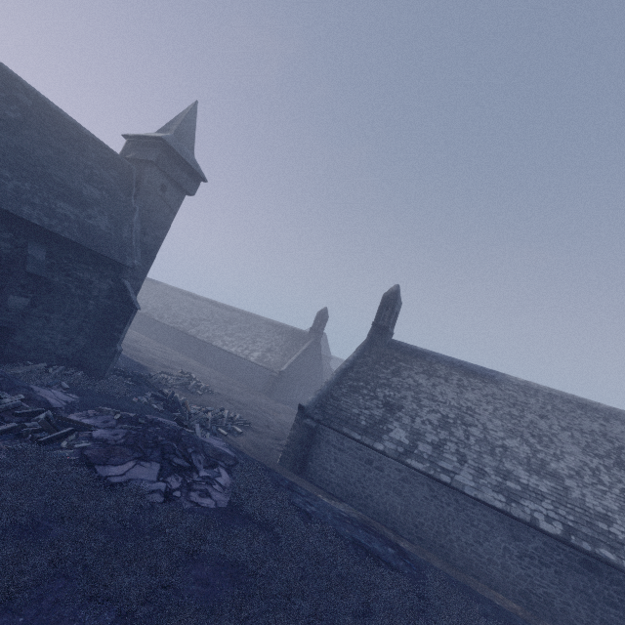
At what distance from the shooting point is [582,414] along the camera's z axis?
16.7 meters

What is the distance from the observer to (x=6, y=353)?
48.3 feet

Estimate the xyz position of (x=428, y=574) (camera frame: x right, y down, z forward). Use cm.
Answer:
(397, 900, 1073)

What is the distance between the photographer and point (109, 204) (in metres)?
18.4

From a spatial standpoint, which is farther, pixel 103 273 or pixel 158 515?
pixel 103 273

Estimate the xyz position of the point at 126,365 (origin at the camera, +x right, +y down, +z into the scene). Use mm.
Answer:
(-14753, 4221, 24781)

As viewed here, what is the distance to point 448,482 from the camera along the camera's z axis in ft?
43.8

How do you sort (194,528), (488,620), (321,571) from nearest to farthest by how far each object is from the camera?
(194,528), (321,571), (488,620)

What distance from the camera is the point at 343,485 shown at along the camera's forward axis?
15156 mm

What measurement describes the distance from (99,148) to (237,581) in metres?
22.5

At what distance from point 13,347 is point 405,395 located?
20036 mm

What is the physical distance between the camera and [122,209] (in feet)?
62.7

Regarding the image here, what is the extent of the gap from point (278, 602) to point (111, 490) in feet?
18.2

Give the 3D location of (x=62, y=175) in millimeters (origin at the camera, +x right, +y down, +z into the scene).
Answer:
(-12913, -7073, 16109)

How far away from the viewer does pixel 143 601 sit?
6152 millimetres

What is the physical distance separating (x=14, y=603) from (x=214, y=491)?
6.25 m

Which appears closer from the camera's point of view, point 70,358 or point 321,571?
point 321,571

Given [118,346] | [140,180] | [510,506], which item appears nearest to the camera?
[510,506]

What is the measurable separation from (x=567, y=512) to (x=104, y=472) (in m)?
16.9

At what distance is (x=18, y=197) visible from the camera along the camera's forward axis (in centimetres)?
1379

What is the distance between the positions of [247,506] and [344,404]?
7946 millimetres

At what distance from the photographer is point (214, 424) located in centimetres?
1828

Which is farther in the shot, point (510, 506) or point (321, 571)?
point (510, 506)
